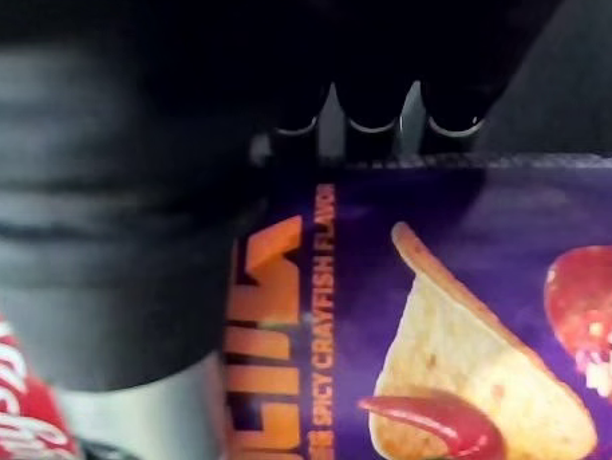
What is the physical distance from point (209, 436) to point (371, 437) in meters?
0.031

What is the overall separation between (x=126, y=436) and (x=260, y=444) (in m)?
0.027

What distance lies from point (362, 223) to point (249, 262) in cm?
2.3

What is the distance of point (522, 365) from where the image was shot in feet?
0.244

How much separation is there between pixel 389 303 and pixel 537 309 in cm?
2.7

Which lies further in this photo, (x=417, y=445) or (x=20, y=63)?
(x=417, y=445)

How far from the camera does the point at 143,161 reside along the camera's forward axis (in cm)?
4.7

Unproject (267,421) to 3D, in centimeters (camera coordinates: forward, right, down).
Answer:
(7.4, -0.7, 3.7)

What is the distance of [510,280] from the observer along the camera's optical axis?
2.99 inches

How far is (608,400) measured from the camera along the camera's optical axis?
0.241 feet

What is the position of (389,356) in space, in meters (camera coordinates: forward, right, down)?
(0.074, 0.016, 0.024)

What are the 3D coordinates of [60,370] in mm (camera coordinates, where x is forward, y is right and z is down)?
(56, -35, 20)

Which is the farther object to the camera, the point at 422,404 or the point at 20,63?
the point at 422,404

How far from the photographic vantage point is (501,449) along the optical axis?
7.6 centimetres

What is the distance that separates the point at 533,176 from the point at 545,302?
25 millimetres

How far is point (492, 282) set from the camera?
76mm

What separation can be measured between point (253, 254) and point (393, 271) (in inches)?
1.03

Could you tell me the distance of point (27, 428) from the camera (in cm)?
7.6

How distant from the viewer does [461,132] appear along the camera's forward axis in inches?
4.50

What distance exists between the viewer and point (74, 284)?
0.164 ft
